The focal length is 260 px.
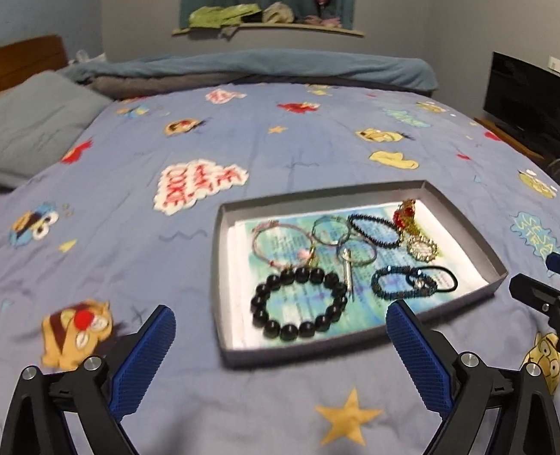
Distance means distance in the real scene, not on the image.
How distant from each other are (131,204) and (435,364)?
410 mm

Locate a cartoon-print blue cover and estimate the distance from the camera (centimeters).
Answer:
[282, 142], 52.5 centimeters

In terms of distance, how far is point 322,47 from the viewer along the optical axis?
187.5 cm

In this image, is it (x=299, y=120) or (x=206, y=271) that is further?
(x=299, y=120)

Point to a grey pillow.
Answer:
[20,138]

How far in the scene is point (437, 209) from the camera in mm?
322

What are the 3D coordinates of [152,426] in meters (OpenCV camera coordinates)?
(-0.096, 0.149, 0.140)

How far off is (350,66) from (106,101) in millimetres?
1080

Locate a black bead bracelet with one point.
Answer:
(300, 303)

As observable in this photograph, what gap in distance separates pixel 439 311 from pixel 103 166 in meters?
0.60

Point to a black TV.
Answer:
(533,108)

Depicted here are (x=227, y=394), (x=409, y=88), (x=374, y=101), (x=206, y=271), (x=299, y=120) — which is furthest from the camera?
(x=409, y=88)

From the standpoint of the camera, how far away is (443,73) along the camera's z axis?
1.67 m

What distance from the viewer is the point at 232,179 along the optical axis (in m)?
0.41

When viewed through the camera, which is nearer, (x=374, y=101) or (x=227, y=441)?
(x=227, y=441)

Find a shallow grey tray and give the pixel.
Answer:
(223, 275)

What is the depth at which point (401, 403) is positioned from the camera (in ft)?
0.52

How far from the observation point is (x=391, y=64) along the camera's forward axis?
3.326 ft

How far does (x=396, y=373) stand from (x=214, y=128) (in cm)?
61.0

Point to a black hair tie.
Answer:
(439, 279)

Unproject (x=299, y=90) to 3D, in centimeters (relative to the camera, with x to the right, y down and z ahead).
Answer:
(7.4, -52.5, 91.9)

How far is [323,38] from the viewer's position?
1.82 metres

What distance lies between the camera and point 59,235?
298 mm
